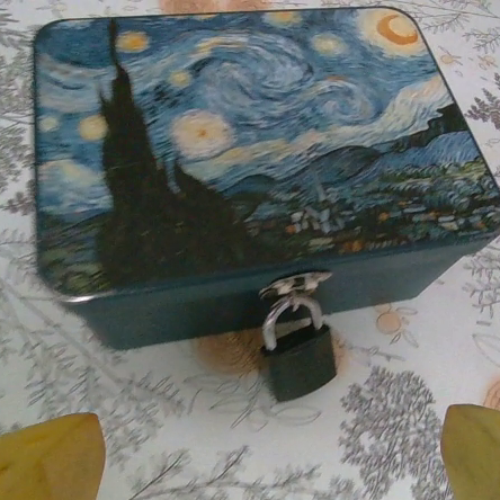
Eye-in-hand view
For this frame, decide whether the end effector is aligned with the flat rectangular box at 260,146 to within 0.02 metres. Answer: no
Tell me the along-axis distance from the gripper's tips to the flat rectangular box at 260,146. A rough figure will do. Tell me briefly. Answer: Roughly 0.10 metres.
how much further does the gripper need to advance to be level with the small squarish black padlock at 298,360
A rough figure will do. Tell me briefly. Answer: Around 0.08 metres to go.
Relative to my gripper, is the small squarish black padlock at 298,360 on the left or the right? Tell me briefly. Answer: Right.
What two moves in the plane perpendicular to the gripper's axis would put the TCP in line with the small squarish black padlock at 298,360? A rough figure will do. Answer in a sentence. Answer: Shift 0.01 metres to the right and 0.04 metres down.
